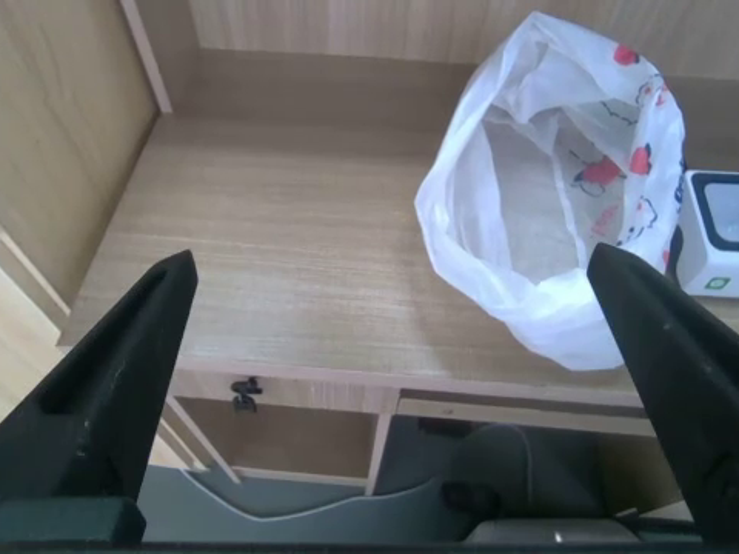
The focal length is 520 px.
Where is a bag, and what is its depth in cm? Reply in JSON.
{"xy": [553, 177], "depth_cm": 57.5}
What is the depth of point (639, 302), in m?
0.106
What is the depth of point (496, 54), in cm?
50.6
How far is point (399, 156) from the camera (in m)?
0.601
